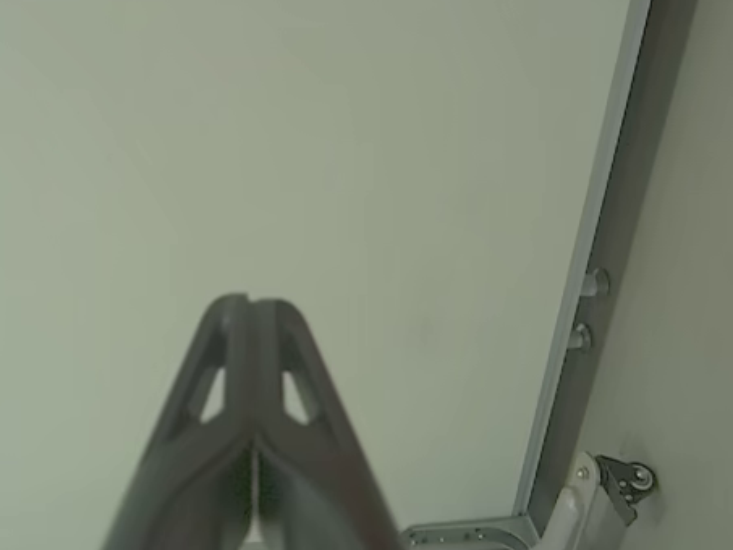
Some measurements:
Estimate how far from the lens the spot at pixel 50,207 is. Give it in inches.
About 29.4 in
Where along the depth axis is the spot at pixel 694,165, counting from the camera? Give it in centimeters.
About 82.8 cm
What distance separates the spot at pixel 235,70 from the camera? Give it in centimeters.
About 71.9 cm
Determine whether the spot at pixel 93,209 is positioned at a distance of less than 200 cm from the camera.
Yes
